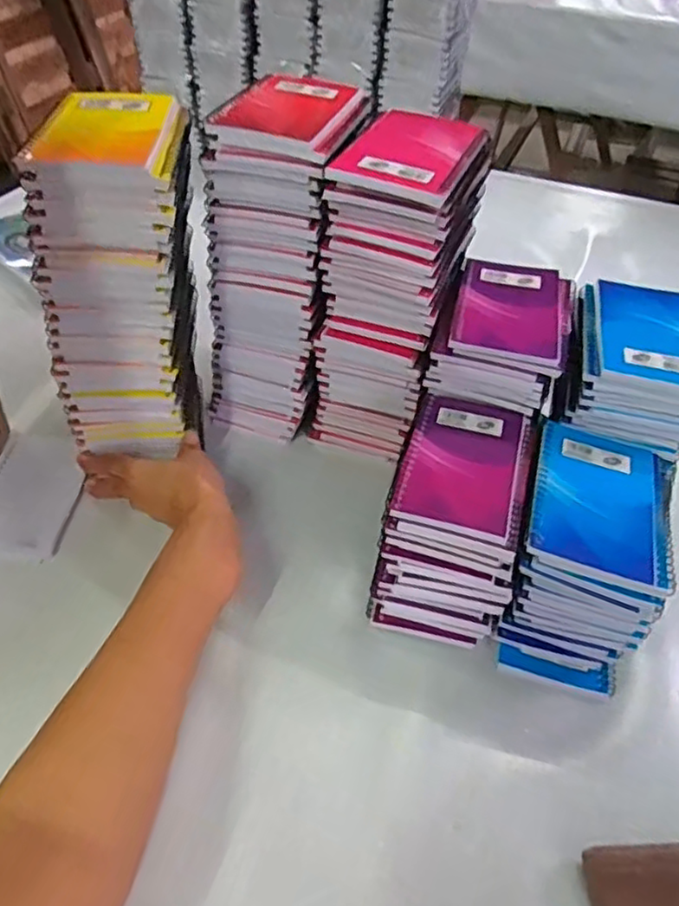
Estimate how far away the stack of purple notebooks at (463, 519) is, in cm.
51.8
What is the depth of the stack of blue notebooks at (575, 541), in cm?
49.5
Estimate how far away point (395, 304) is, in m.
0.516
